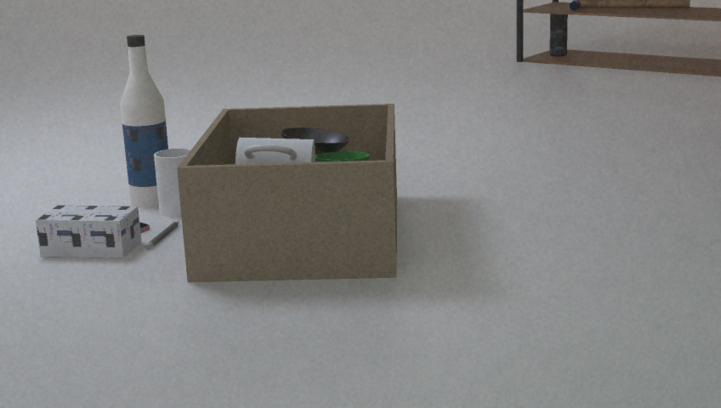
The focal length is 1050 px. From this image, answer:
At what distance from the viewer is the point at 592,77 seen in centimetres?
290.9

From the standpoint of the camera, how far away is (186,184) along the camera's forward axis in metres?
1.46

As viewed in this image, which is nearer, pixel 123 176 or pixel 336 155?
pixel 336 155

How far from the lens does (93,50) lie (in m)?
3.79

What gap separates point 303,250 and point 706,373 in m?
0.57

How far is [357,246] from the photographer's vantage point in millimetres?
1478

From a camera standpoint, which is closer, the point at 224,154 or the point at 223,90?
the point at 224,154

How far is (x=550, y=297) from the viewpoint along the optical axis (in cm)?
139.6

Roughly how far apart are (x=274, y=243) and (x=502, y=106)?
1236 mm

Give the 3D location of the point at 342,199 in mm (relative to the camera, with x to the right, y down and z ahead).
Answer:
(-25, -7, 1458)

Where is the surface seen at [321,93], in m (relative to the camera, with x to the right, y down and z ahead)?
(-0.105, -0.298, 2.833)

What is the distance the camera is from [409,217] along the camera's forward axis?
5.765 feet

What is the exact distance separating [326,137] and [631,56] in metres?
1.72

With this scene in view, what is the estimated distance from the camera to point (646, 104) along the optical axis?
8.332 ft

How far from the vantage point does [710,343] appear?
4.074ft

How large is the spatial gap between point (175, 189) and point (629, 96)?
133.3 cm
